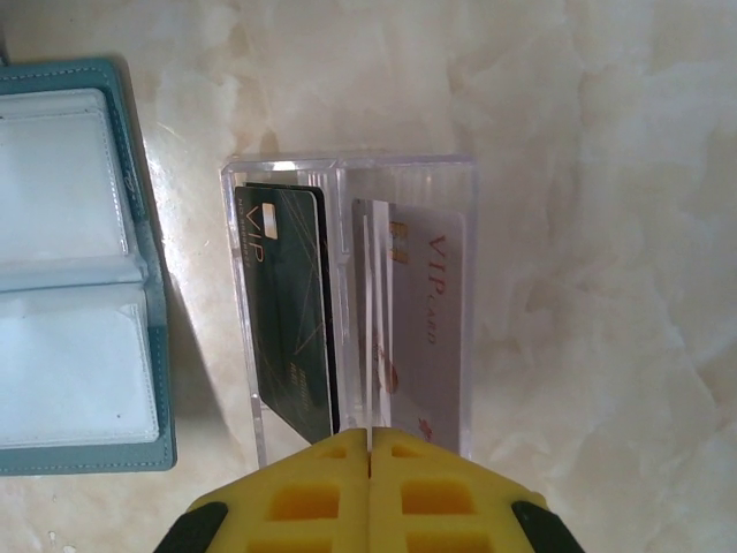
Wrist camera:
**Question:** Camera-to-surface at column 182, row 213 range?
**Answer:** Estimated at 0.174 meters.

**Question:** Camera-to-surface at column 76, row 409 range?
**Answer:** Estimated at 0.175 meters.

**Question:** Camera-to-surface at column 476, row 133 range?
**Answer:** Estimated at 0.160 meters.

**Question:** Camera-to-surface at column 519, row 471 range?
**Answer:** Estimated at 0.198 meters.

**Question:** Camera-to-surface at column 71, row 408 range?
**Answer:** Estimated at 0.176 meters.

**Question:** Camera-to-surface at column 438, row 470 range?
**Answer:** Estimated at 0.072 meters.

